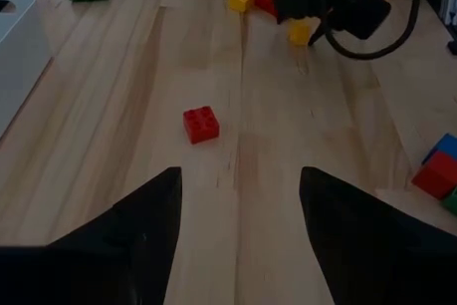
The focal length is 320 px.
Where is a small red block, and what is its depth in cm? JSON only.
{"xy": [201, 124], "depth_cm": 34.9}
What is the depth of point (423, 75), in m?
0.448
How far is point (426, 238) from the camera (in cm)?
6.0
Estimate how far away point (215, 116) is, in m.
0.383
